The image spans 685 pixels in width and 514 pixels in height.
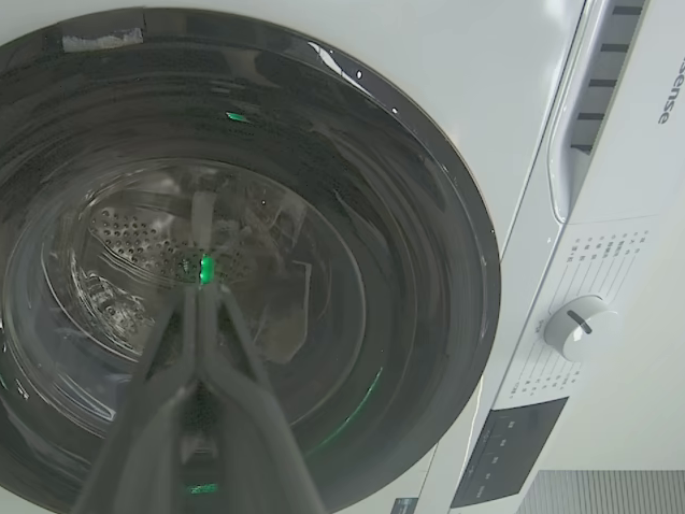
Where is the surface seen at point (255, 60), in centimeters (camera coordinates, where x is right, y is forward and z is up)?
(-5.1, 31.3, 11.7)

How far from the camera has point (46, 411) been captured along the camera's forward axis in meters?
0.442

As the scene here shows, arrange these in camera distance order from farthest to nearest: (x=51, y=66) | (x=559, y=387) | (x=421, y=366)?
(x=559, y=387) → (x=421, y=366) → (x=51, y=66)

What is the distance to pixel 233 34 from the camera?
0.997ft

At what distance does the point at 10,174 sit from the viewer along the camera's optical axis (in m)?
0.325

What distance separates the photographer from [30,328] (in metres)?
0.421

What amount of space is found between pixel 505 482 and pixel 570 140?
413mm

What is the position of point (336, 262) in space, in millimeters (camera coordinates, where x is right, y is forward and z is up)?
(-6, 428, -5)

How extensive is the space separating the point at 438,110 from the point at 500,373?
0.284 m

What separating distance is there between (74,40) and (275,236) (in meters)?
0.211

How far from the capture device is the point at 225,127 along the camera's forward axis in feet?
1.114

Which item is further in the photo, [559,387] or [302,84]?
[559,387]

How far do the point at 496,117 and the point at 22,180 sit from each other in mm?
328

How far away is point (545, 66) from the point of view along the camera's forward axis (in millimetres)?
385

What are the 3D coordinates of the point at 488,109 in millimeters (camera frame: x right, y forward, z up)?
(93, 383, 98)

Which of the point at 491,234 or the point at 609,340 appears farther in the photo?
the point at 609,340

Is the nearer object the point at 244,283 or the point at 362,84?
the point at 362,84

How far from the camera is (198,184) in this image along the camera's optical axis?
40.0 centimetres

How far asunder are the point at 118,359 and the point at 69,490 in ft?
0.451

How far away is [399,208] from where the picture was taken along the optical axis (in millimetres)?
387

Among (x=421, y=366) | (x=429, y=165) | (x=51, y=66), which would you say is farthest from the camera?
(x=421, y=366)

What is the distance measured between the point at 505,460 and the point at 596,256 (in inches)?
10.39

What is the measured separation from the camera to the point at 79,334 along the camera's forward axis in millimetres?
468
